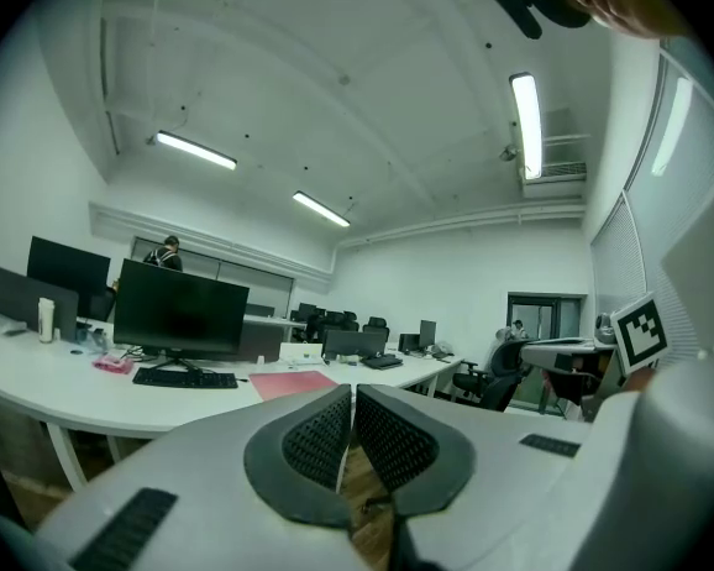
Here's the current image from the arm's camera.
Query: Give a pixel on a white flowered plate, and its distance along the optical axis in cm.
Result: not found
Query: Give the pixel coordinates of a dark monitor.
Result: (179, 312)
